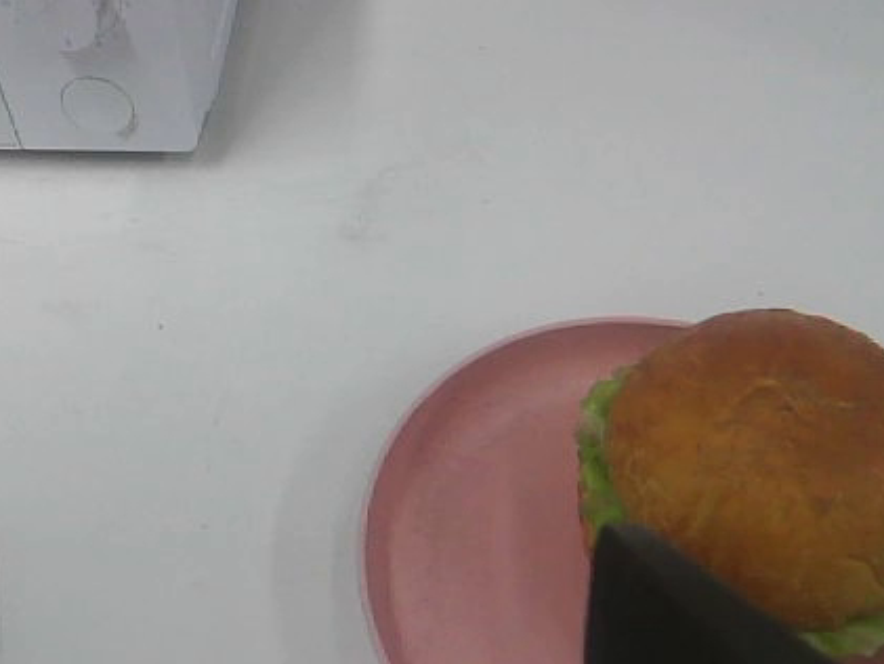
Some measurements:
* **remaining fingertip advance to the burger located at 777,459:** 15 cm.
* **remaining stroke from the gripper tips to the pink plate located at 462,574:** 22 cm.
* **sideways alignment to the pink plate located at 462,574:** Right 7 cm.
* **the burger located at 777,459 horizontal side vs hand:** Right.
